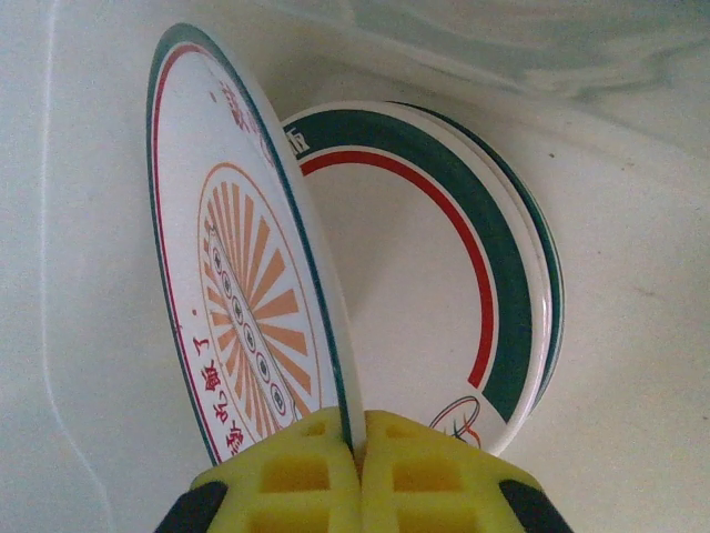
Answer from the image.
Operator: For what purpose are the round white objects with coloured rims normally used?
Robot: Serving food
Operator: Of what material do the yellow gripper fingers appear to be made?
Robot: The yellow fingers appear to be made of a flexible plastic or rubber.
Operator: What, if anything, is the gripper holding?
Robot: A white plate with a green rim
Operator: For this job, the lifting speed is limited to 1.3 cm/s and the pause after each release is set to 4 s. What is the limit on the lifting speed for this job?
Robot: The lifting speed is limited to 1.3 cm/s.
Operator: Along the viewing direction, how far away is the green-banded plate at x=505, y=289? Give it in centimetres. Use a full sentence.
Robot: From the look of it, the green-banded plate at x=505, y=289 is 15.6 centimeters from the camera.
